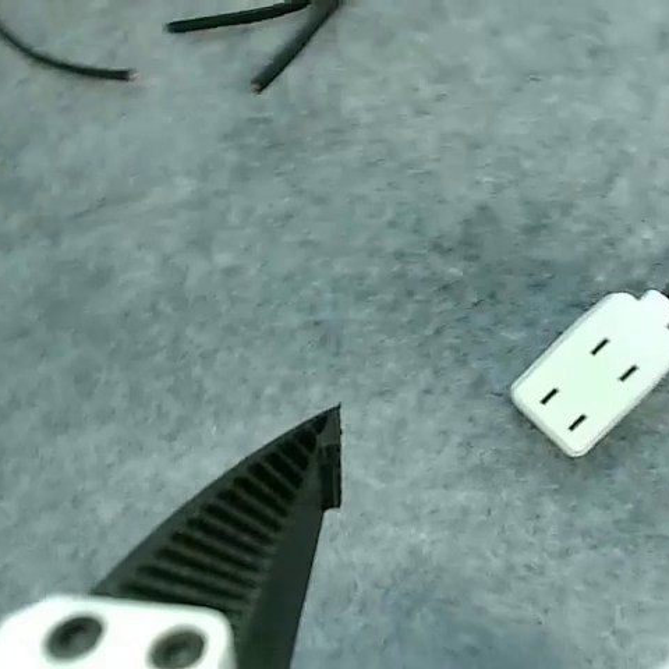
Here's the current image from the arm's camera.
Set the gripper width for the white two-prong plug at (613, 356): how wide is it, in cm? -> Around 3 cm, I'd say.
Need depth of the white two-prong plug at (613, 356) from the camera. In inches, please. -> That's 8 in.
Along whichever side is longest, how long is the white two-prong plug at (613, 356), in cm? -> It's about 6 cm long.
